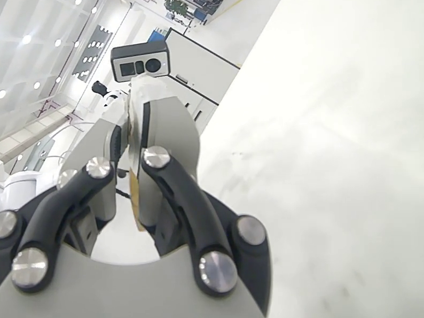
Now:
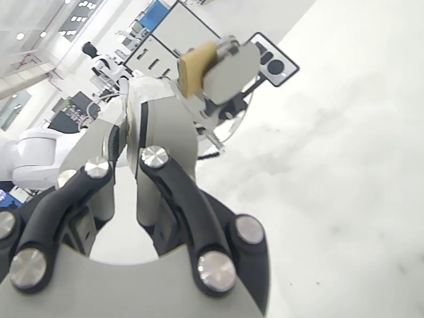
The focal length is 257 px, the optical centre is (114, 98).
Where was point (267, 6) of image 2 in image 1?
[268, 14]
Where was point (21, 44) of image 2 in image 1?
[38, 92]
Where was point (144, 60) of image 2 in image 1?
hidden
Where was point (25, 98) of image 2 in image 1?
[49, 144]
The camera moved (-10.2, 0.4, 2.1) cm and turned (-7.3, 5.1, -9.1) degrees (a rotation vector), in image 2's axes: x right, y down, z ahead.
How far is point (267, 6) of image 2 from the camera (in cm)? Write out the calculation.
In image 1: (268, 14)
Lens distortion: small
With the camera's turn undone = (268, 14) rotated by (7.3, -5.1, 9.1) degrees = (258, 6)
Shift in x = 258 - 267 = -9 px, too small to triangulate
Estimated depth ≈ 322.5 cm
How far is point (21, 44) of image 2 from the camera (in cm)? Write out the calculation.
In image 1: (38, 92)
Lens distortion: small
With the camera's turn undone = (38, 92) rotated by (7.3, -5.1, 9.1) degrees = (16, 44)
Shift in x = 16 - 21 = -5 px, too small to triangulate
Estimated depth ≈ 602.0 cm
